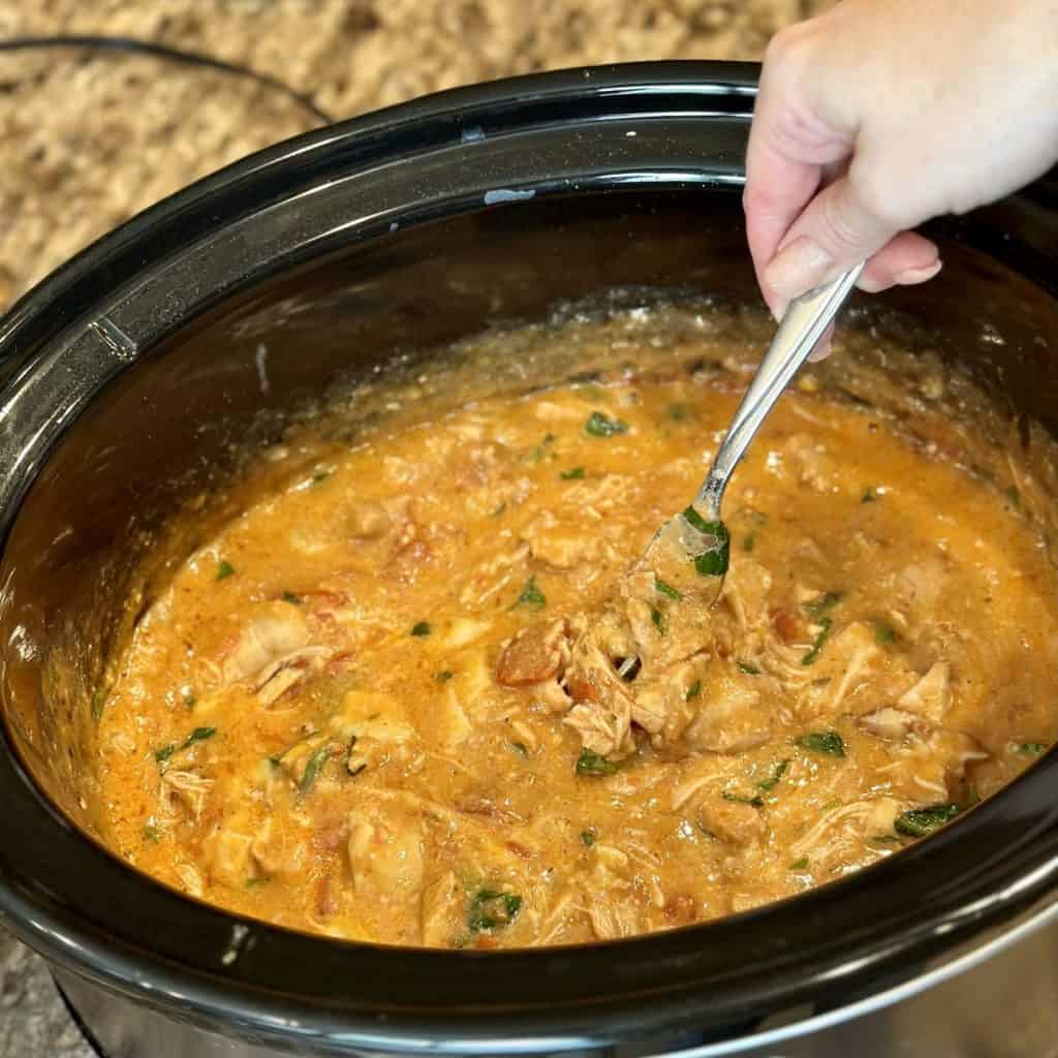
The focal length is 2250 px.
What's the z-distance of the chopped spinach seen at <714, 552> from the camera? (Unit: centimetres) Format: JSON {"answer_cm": 63.4}
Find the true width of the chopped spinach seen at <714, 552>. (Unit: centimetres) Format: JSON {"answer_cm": 1.2}
